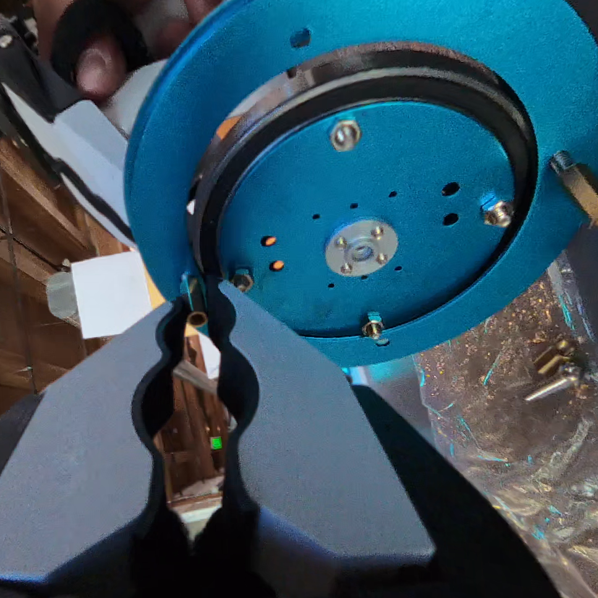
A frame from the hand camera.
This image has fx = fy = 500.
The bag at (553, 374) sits 177 mm from the camera.
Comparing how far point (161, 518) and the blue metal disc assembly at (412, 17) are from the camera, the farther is the blue metal disc assembly at (412, 17).
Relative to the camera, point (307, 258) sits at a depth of 148 mm.
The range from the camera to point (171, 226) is 136 mm.
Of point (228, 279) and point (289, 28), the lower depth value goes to point (289, 28).
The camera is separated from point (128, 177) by 126 mm.
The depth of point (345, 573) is 64 mm.
